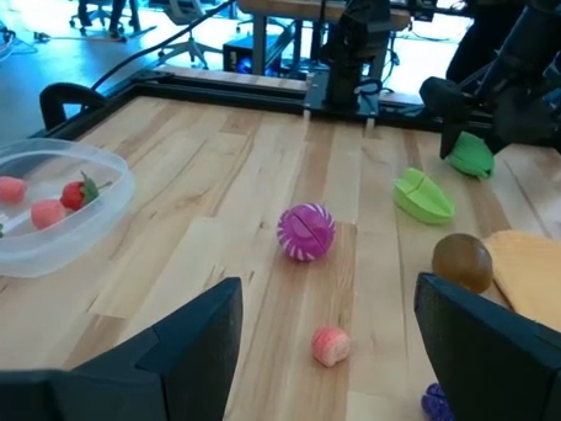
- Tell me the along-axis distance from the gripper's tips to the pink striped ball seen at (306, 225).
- About 249 millimetres
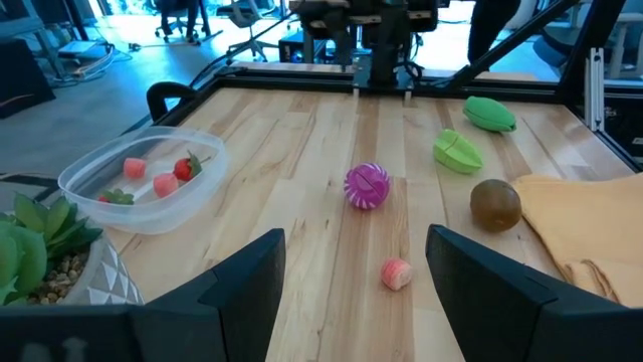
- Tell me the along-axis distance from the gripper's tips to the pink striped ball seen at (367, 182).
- About 260 millimetres
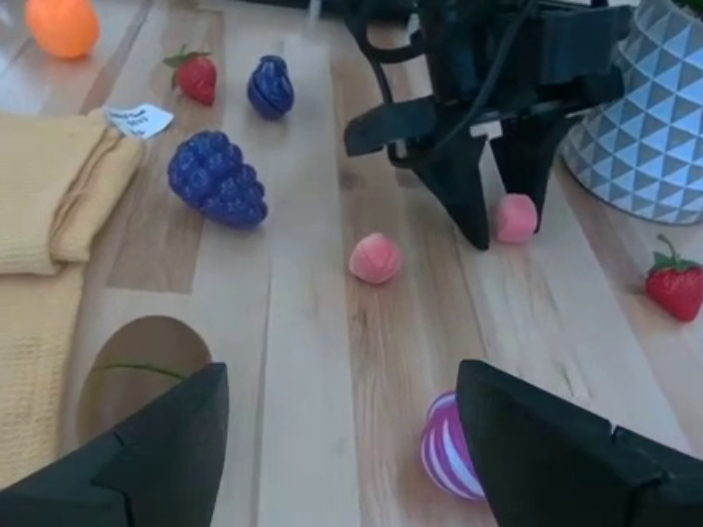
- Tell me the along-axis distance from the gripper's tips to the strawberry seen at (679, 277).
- About 198 millimetres
